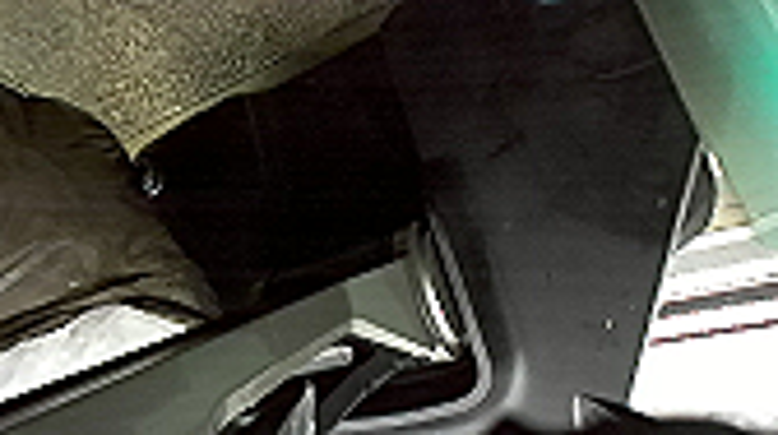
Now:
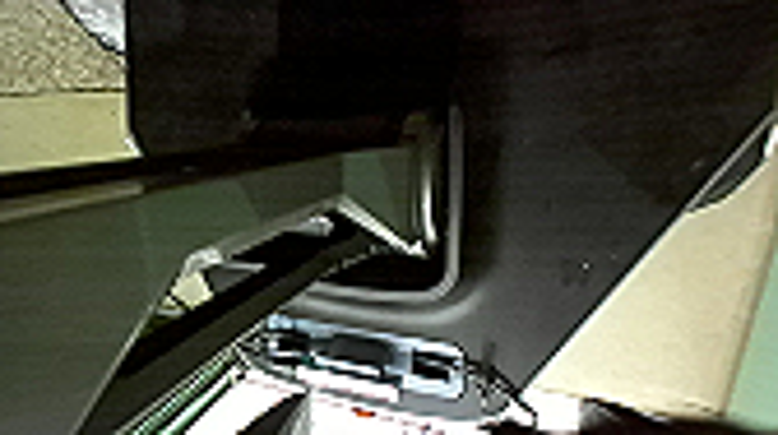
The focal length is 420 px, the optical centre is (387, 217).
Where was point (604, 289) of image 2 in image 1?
[636, 343]
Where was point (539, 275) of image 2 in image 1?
[568, 347]
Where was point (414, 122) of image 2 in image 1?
[401, 240]
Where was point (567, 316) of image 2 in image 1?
[614, 381]
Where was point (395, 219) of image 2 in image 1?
[410, 329]
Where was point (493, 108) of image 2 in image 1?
[467, 208]
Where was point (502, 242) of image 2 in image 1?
[521, 325]
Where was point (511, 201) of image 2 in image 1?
[514, 283]
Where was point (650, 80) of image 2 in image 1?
[587, 147]
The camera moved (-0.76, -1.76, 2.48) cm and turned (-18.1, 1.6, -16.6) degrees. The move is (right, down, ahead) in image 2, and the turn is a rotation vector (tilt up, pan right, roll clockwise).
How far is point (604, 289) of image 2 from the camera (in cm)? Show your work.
Same point in image 1: (636, 343)
Lens distortion: small
Corrected for the turn = (636, 343) rotated by (18.1, -1.6, 16.6) degrees = (581, 266)
Parallax in x = 581 - 604 = -23 px
Pixels from centre = 581 - 387 = 194 px
Depth = (focal length * move right - pixels from centre * move ahead) / parallax = (420 * (-0.76) - 194 * 2.48) / (-23) = (-319.2 - 481.12) / (-23) = -800.32 / (-23) = 34.8 cm
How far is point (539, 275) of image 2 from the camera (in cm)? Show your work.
Same point in image 1: (568, 347)
Lens distortion: small
Corrected for the turn = (568, 347) rotated by (18.1, -1.6, 16.6) degrees = (521, 252)
Parallax in y = 252 - 275 = -23 px
Pixels from centre = 252 - 217 = 35 px
Depth = (focal length * move down - pixels from centre * move ahead) / parallax = (420 * (-1.76) - 35 * 2.48) / (-23) = (-739.2 - 86.8) / (-23) = -826 / (-23) = 35.9 cm
